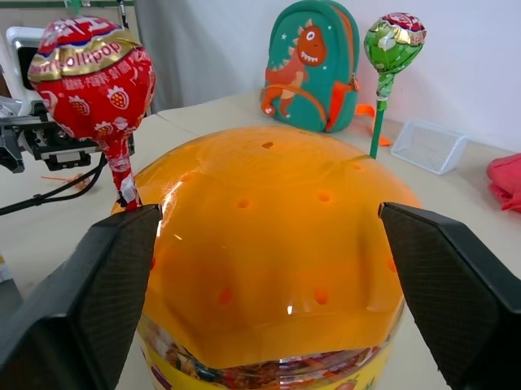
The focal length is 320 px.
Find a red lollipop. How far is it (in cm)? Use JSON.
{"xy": [93, 75], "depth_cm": 9.3}
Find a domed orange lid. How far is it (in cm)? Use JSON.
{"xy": [273, 268], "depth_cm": 10.5}
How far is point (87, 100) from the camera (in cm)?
9.4
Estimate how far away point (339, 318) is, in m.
0.108
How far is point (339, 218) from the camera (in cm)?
11.9
